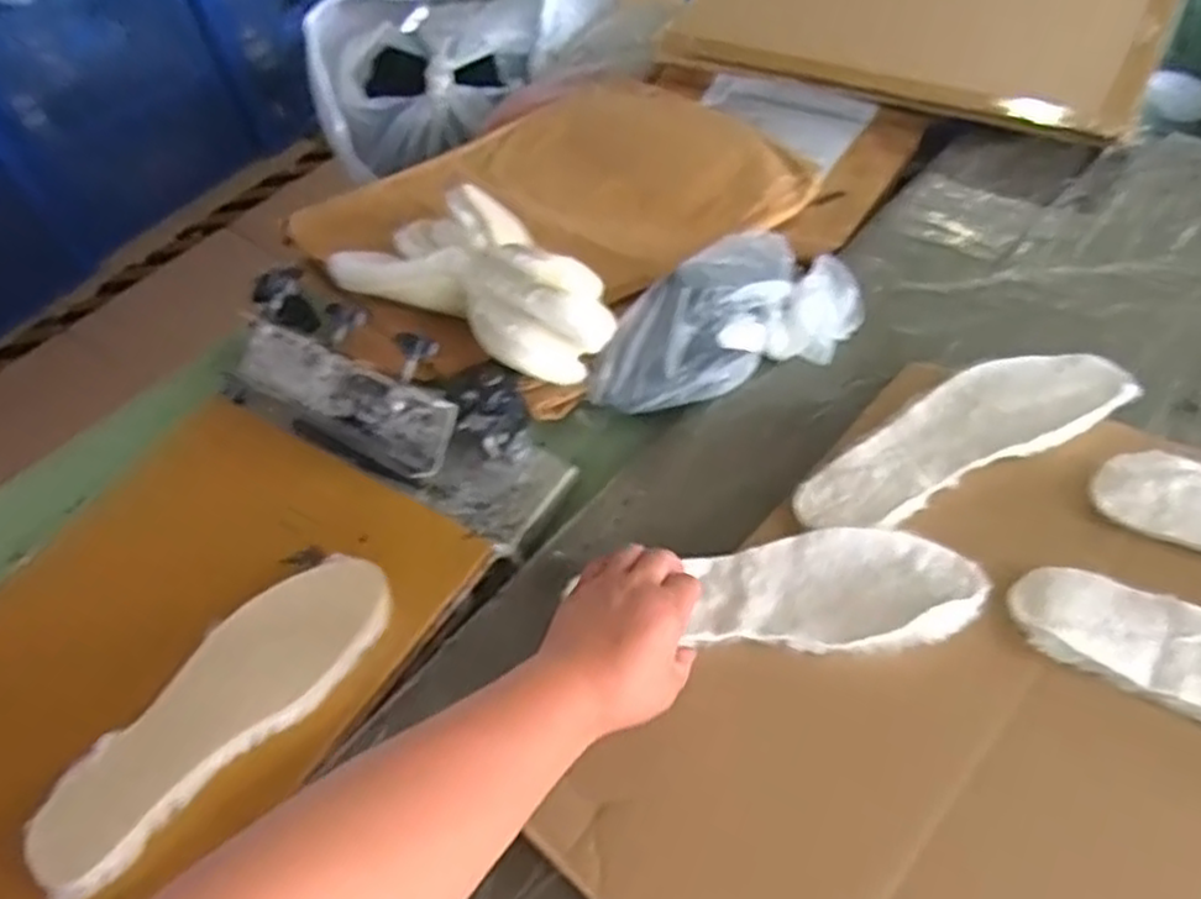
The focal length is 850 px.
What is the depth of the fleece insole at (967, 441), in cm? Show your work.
Opposite edges: (796, 513), (1110, 360)
Real size ~ 26.8 cm
Size in pixels = sqrt((1110 - 796)**2 + (513 - 360)**2) = 349 px
Distance from the camera = focal length * real size / size in pixels = 850 * 26.8 / 349 = 65.3 cm
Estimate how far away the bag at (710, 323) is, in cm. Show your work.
Opposite edges: (588, 380), (863, 298)
Real size ~ 25.1 cm
Size in pixels = sqrt((863 - 588)**2 + (380 - 298)**2) = 287 px
Distance from the camera = focal length * real size / size in pixels = 850 * 25.1 / 287 = 74.3 cm
